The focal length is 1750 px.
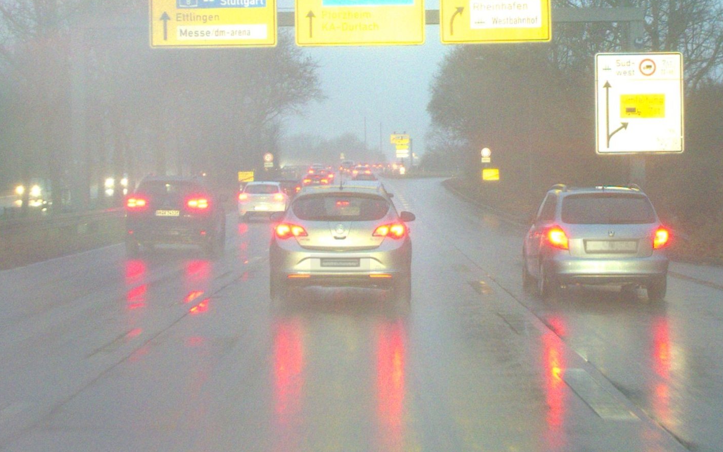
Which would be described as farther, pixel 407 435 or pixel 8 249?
pixel 407 435

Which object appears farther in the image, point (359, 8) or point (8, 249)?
point (359, 8)

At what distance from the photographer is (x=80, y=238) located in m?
42.0

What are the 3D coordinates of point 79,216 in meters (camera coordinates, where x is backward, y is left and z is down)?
(-47.16, 7.59, -0.25)

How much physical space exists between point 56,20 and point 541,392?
68.8 feet

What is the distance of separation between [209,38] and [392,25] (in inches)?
196

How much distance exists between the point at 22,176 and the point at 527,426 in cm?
1519

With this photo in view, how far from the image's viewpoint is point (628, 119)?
155 ft

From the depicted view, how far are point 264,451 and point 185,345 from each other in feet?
11.8

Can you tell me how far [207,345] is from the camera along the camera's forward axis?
4746cm

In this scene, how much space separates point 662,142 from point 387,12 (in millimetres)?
8238

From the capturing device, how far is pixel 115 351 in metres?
47.3

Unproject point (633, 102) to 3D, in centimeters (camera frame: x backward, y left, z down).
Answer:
(-4738, -738, -333)

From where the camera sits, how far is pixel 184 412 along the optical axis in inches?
1866

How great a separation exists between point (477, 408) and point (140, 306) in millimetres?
9532

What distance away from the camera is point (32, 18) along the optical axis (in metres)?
46.7

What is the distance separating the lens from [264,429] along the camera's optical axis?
4758 cm

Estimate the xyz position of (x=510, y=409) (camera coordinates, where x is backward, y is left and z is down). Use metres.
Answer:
(-47.68, -4.06, 4.96)

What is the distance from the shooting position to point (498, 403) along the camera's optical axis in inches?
1878

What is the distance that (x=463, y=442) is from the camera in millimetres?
47573
